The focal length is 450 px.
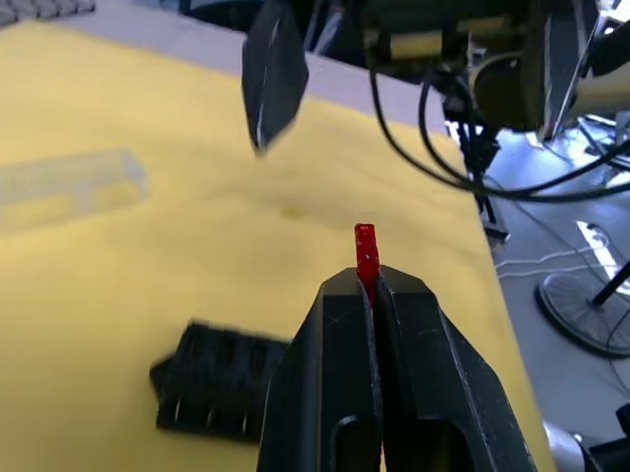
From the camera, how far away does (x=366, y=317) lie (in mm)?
71

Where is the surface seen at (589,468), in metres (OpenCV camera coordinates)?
(0.240, 0.203, 0.374)

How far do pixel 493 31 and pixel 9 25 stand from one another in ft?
1.797

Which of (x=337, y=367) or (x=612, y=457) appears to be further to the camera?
(x=612, y=457)

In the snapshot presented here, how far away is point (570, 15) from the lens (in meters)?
0.111

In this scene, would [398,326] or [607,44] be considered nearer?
[398,326]

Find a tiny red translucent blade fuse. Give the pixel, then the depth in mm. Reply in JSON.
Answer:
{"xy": [367, 251], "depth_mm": 98}

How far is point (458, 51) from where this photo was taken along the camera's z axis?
5.58 inches

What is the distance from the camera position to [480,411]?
0.060 meters

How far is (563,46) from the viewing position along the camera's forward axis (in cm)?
11.0

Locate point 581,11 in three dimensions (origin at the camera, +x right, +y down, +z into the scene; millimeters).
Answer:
(67, -56, 110)

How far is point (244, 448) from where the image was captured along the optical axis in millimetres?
198

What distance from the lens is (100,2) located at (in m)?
0.633

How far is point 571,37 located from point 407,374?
0.324ft

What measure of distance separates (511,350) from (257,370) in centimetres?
17.8

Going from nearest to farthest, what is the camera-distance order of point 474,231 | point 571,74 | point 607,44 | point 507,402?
point 507,402
point 571,74
point 607,44
point 474,231

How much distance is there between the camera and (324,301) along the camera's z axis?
0.244 feet

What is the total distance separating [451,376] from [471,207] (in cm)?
37.0
